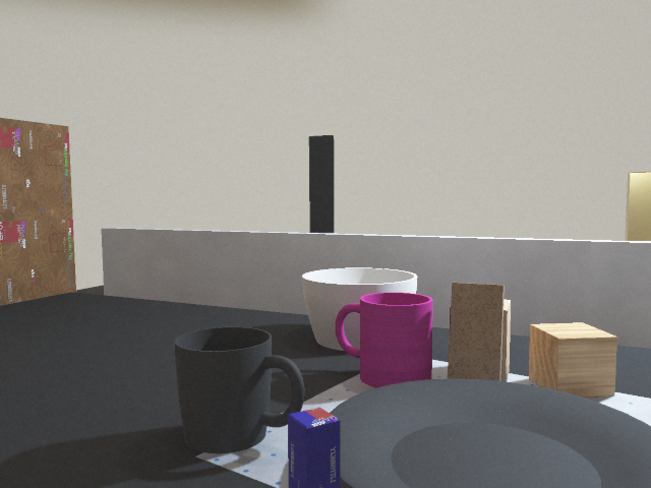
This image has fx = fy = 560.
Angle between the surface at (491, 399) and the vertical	65°
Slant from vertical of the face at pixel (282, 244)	0°
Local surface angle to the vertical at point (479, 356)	14°
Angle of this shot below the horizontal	5°
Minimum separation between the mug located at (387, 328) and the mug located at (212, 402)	5.3 inches
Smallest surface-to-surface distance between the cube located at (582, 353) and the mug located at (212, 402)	10.2 inches
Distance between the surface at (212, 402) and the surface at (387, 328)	8.1 inches
